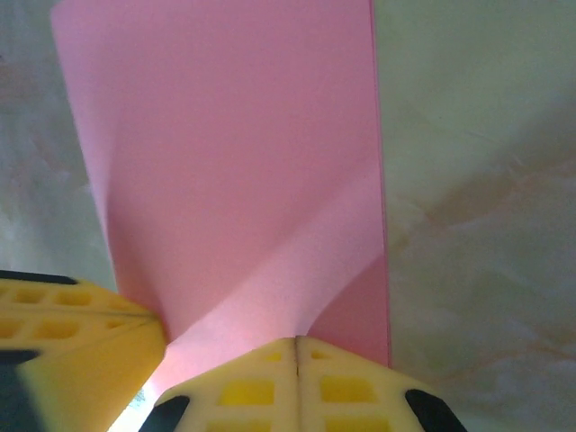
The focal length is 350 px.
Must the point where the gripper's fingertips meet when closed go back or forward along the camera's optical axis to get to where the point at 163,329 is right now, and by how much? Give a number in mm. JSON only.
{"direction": "forward", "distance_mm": 34}

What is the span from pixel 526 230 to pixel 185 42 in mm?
87

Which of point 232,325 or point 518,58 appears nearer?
point 518,58

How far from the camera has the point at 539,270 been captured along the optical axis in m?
0.061

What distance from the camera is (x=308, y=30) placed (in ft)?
0.234

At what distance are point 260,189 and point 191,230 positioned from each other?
31 mm

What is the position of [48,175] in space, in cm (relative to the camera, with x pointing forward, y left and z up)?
(14.4, 10.1, 1.7)

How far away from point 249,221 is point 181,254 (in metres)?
0.032

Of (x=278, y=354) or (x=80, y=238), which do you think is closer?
(x=278, y=354)

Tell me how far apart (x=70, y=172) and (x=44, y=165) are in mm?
20

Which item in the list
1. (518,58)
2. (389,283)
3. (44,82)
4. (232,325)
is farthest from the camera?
(44,82)

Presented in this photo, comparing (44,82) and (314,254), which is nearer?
(314,254)

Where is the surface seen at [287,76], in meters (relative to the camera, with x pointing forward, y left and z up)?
(0.076, 0.001, 0.030)

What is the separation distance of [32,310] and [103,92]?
0.070 meters

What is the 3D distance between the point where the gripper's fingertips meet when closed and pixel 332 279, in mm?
25

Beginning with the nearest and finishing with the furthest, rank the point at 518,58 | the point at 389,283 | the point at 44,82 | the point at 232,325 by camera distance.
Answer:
the point at 518,58 → the point at 389,283 → the point at 232,325 → the point at 44,82

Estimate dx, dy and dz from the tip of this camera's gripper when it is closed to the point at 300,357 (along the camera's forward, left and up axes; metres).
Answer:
(-0.015, 0.000, 0.005)

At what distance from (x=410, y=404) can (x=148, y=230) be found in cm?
9.3

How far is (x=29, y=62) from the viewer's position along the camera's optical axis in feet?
0.424

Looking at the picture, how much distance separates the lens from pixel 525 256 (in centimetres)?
6.1

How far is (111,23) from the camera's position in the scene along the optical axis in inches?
3.99

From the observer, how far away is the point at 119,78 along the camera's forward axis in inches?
4.15

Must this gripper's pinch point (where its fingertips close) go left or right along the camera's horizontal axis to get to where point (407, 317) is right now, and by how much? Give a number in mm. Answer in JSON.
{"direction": "right", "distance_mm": 24}

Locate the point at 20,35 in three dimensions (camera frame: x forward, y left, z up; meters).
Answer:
(0.128, 0.100, 0.067)

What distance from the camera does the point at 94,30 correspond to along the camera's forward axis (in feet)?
0.347

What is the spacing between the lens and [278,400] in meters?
0.062

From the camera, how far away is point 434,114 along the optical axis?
63 millimetres
